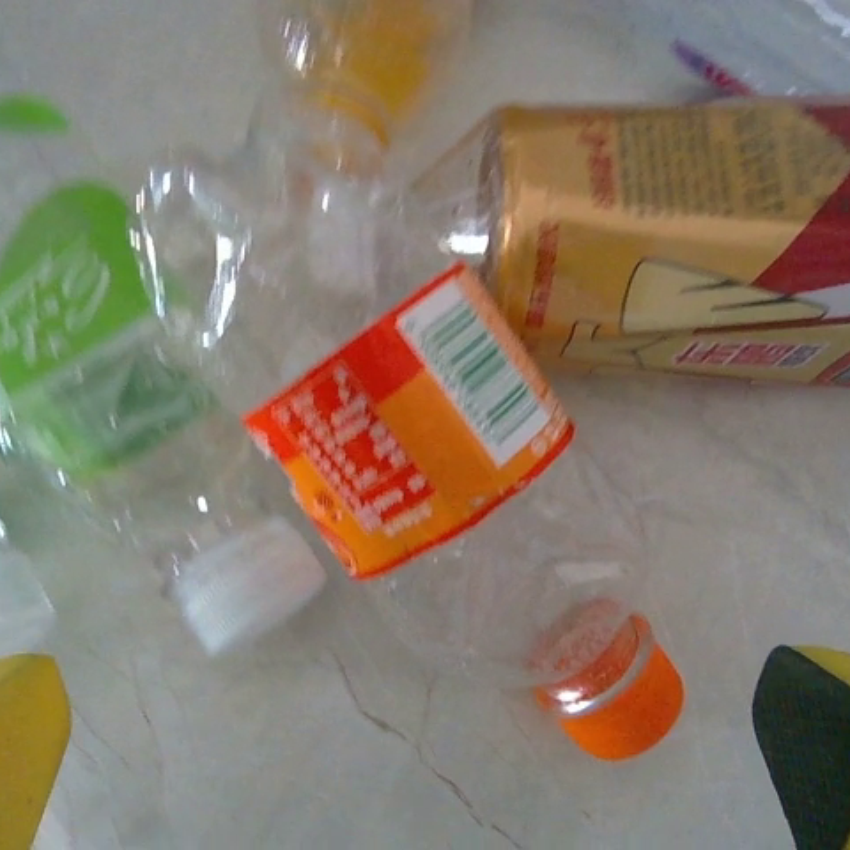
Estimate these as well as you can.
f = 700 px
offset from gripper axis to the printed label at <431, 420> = Right by 4 mm / up by 18 mm.
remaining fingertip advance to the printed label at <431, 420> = 45 mm.
